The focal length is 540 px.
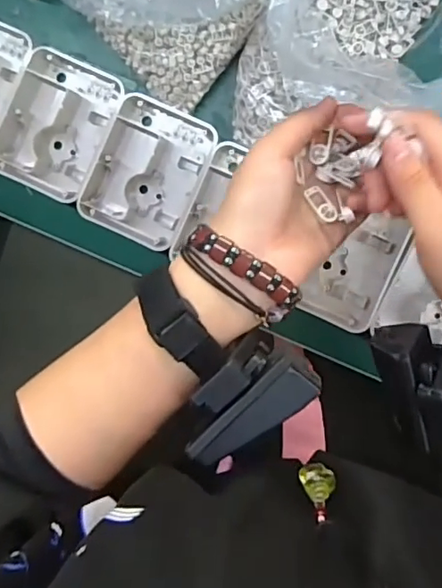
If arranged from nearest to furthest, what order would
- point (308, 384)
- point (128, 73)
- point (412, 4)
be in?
point (308, 384) < point (412, 4) < point (128, 73)

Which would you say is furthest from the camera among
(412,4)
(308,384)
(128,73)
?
(128,73)

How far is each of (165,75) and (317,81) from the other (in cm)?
14.5

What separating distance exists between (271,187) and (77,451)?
17.2 centimetres

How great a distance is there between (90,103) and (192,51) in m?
0.12

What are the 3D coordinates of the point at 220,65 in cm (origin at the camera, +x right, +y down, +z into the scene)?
(-0.1, -21.6, 47.9)

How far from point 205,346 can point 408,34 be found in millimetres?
368

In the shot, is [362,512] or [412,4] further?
[412,4]

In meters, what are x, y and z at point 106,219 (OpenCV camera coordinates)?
(-0.110, -0.074, 0.520)

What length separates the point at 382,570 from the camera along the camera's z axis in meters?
0.23

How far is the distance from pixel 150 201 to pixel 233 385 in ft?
1.00

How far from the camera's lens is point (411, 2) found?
0.46 meters

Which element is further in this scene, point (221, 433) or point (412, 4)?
point (412, 4)

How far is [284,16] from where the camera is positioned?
16.33 inches

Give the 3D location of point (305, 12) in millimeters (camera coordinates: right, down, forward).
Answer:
(76, -254, 446)

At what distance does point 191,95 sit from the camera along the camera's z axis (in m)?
0.49

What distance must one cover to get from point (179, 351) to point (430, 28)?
0.38 metres

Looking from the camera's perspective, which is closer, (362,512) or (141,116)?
(362,512)

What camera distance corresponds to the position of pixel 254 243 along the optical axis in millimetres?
274

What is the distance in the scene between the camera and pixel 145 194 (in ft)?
1.73

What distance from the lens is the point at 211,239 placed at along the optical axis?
271mm

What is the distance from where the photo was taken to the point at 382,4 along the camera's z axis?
0.46 m

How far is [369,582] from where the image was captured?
22.7 cm
